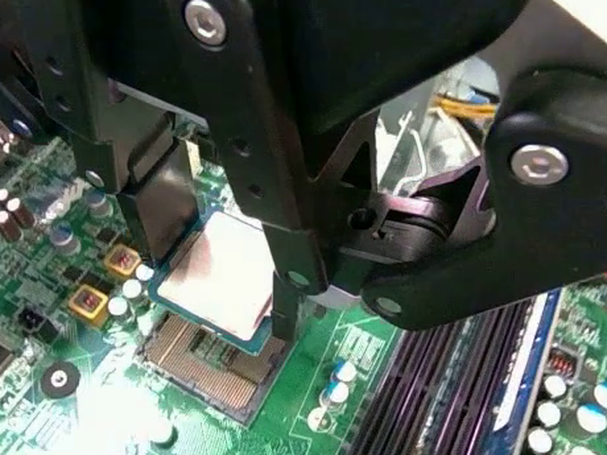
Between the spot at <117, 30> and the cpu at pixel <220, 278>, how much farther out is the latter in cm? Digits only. 6.9
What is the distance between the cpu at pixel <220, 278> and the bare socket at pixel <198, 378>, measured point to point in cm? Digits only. 3.4
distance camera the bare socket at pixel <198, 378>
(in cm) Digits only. 15.8
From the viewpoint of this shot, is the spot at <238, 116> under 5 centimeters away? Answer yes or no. No
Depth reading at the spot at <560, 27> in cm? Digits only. 6.2
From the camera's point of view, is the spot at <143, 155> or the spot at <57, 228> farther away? spot at <57, 228>
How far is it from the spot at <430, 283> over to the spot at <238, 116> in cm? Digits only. 4.7
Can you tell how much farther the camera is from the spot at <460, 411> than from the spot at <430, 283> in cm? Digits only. 5.8
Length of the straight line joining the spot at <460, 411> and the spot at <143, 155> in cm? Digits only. 11.4
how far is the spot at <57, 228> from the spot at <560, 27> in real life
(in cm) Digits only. 16.8
